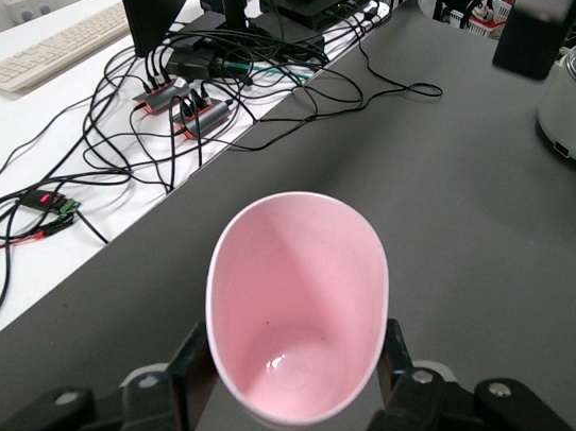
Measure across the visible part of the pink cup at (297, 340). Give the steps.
Real span ≈ 8.0 cm
Edges: (297, 192), (297, 427)
Apparent span = 427 - 192 = 235 px
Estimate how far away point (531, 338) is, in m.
0.528
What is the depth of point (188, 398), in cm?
12.1
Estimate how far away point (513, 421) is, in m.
0.093
